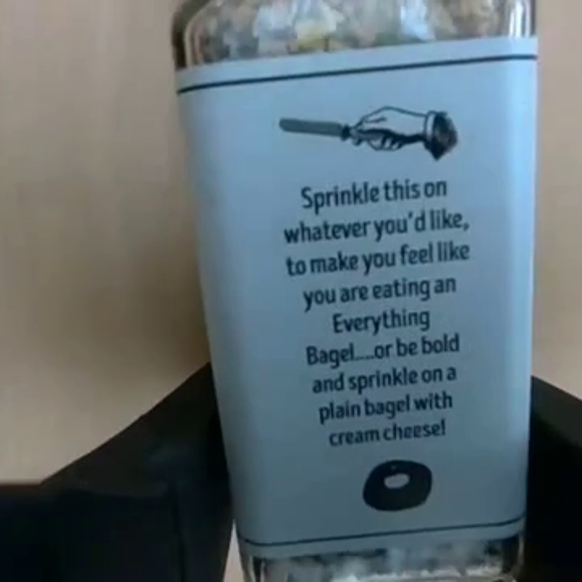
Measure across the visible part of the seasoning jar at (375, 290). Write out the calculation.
Actual size ≈ 4.1 cm
Edges: (202, 290), (532, 290)
Size in pixels = 532 - 202 = 330 px
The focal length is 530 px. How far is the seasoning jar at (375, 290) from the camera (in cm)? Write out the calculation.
Distance from the camera = focal length × actual size / size in pixels = 530 × 4.1 / 330 = 6.6 cm
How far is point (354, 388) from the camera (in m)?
0.07
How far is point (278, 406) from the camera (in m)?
0.07
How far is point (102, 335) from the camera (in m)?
0.10
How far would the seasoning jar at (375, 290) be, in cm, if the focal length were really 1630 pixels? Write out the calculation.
Distance from the camera = focal length × actual size / size in pixels = 1630 × 4.1 / 330 = 20.3 cm
